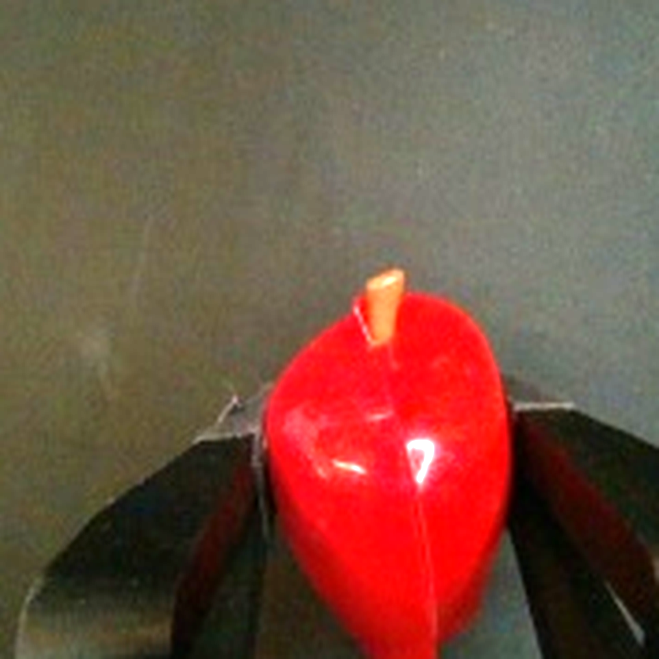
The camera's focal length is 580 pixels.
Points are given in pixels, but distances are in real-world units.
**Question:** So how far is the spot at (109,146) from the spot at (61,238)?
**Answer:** 2.9cm.

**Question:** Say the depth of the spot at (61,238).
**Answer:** 20.4cm.

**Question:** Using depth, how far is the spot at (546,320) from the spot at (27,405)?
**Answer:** 17.3cm.

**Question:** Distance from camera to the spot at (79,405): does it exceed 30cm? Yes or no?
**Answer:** No.

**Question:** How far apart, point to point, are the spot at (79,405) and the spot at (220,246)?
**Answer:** 6.1cm.

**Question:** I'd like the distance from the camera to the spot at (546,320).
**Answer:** 18.6cm.

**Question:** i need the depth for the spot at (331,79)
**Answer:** 20.3cm.

